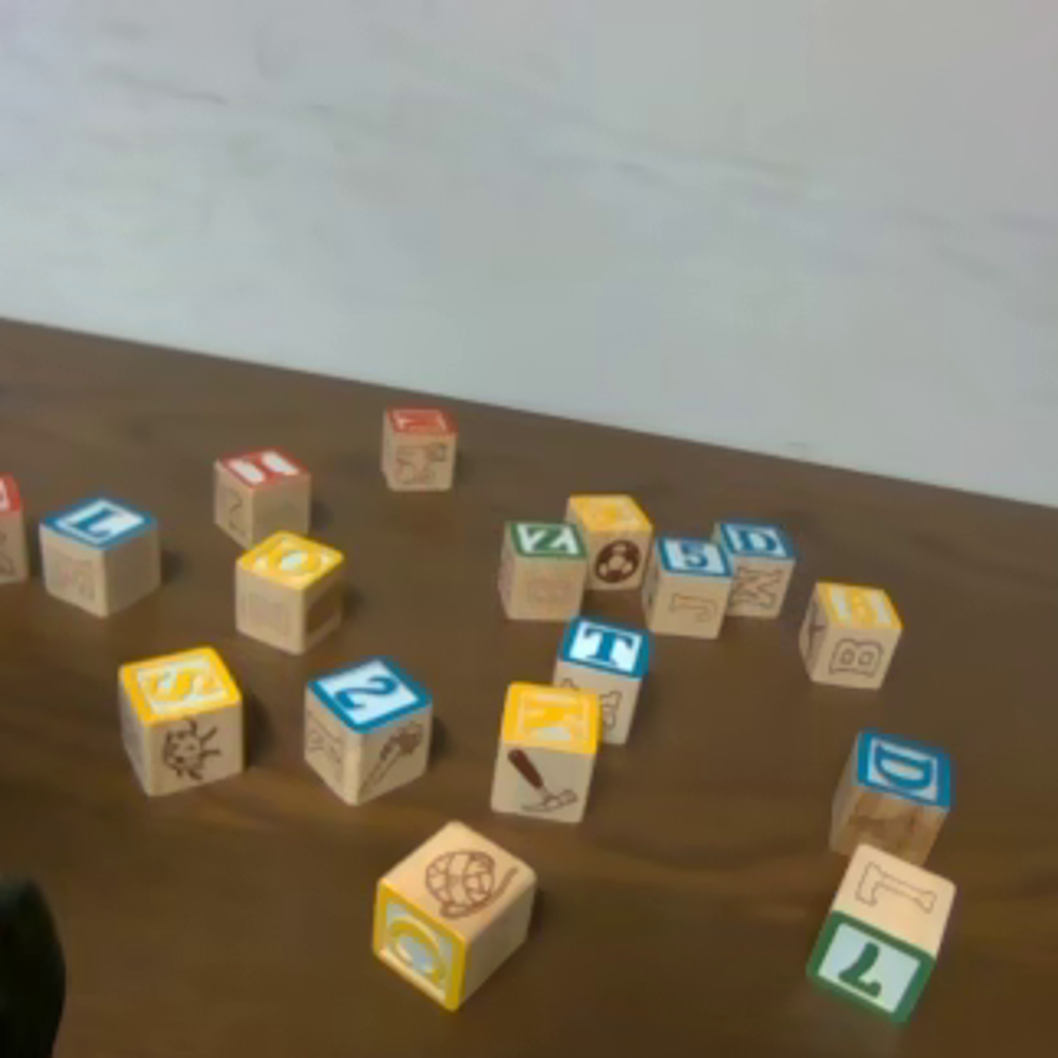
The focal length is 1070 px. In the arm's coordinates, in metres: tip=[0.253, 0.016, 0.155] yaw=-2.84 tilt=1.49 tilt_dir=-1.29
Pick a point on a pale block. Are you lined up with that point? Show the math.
Pale block: pixel (178, 692)
Where the gripper would land if lowered straight down: below the picture
Offset right in the picture: about -0.107 m
Offset up in the picture: about 0.196 m
Picture right, in the arm's axes = (cos(yaw), sin(yaw)) = (cos(-2.84), sin(-2.84)) = (-0.955, -0.297)
Picture up, in the arm's axes = (-sin(yaw), cos(yaw)) = (0.297, -0.955)
Move = offset right * picture right + offset up * picture up = -0.107 * (-0.955, -0.297) + 0.196 * (0.297, -0.955) = (0.160, -0.155) m
Goal = tip + move = (0.253, 0.016) + (0.160, -0.155) = (0.413, -0.139) m
Distance to move = sqrt(0.160^2 + (-0.155)^2) = 0.223 m
Lined up (within 0.02 m)? 0.223 >= 0.02, so no
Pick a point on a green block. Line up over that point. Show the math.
Green block: pixel (869, 967)
Where the gripper would land if lowered straight down: below the picture
Offset right in the picture: about 0.100 m
Offset up in the picture: about 0.139 m
Picture right, in the arm's axes = (cos(yaw), sin(yaw)) = (cos(-2.84), sin(-2.84)) = (-0.955, -0.297)
Picture up, in the arm's axes = (-sin(yaw), cos(yaw)) = (0.297, -0.955)
Move = offset right * picture right + offset up * picture up = 0.100 * (-0.955, -0.297) + 0.139 * (0.297, -0.955) = (-0.054, -0.162) m
Goal = tip + move = (0.253, 0.016) + (-0.054, -0.162) = (0.199, -0.146) m
Distance to move = sqrt((-0.054)^2 + (-0.162)^2) = 0.171 m
Lined up to begin with (within 0.02 m)? 0.171 >= 0.02, so no
